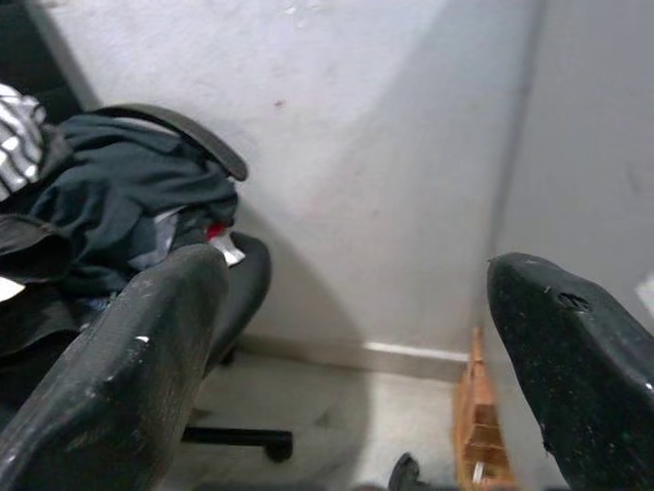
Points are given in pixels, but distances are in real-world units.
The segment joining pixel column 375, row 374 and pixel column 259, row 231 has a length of 45 cm.
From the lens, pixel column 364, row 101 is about 71 cm away.
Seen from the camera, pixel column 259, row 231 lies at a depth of 90 cm.
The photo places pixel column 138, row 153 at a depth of 61 cm.
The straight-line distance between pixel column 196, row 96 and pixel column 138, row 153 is 21 cm.
